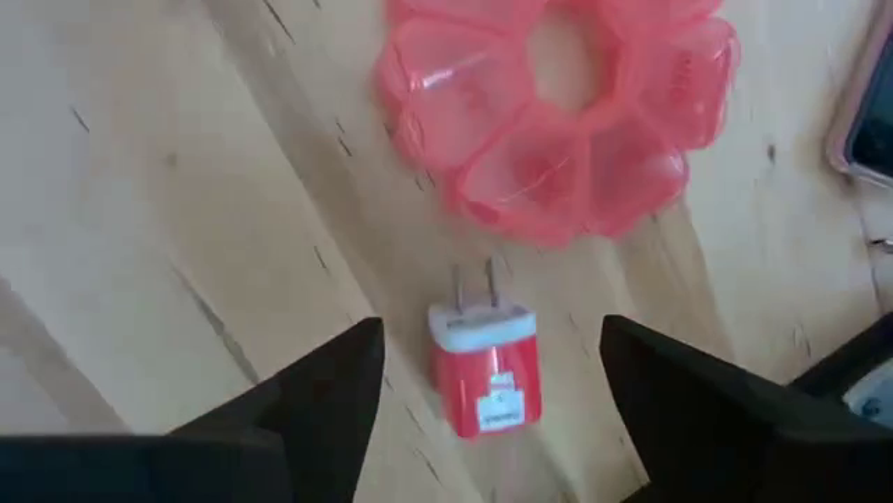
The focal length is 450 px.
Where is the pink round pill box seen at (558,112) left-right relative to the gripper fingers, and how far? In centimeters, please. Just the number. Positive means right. 2.4
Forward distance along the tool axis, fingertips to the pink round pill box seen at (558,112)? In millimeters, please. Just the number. 57
